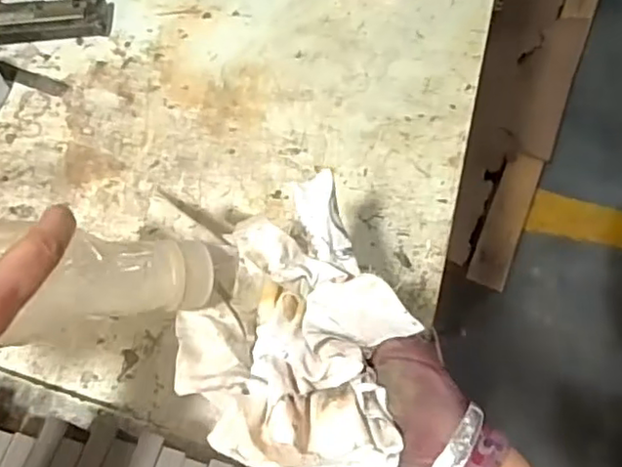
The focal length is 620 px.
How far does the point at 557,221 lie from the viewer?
1.538 m

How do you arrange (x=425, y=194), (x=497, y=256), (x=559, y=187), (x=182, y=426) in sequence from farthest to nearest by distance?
1. (x=559, y=187)
2. (x=497, y=256)
3. (x=425, y=194)
4. (x=182, y=426)

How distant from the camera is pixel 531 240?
1.495 metres

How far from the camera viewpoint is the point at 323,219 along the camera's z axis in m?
0.389

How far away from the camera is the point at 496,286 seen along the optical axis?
1.330 m

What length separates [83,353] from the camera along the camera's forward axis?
1.656 feet

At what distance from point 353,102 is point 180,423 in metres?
0.328

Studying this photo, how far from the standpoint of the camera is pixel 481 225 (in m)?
1.403

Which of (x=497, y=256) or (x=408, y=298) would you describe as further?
(x=497, y=256)

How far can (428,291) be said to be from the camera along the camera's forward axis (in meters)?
0.507

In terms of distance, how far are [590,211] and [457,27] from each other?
1.020 metres

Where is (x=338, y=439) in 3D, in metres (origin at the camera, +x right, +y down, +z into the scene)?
(0.015, 0.110, 0.346)

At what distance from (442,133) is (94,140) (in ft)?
1.102

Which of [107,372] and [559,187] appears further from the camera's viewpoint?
[559,187]

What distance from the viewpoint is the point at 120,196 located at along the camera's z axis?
57.1 cm

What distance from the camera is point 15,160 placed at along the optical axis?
1.944 feet

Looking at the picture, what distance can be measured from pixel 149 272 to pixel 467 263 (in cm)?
111.7

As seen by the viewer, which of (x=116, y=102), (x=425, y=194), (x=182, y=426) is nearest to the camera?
(x=182, y=426)

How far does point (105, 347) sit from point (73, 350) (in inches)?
1.00

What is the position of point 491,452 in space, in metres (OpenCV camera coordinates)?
(0.094, 0.113, 0.335)

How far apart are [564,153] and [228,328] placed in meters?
1.504

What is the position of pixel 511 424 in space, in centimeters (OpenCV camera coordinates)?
(42.9, 40.5, 137.0)

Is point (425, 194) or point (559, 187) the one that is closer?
point (425, 194)
